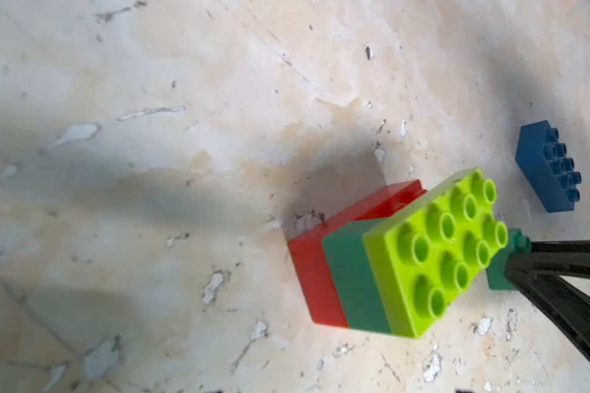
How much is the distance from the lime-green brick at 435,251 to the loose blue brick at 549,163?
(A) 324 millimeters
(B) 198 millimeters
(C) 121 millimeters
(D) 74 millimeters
B
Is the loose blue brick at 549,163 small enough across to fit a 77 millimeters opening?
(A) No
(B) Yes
B
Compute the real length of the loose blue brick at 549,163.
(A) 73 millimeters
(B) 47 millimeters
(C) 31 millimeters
A
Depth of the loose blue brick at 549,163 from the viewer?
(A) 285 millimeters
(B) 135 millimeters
A
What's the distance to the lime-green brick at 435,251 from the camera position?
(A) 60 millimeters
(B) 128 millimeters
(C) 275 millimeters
B
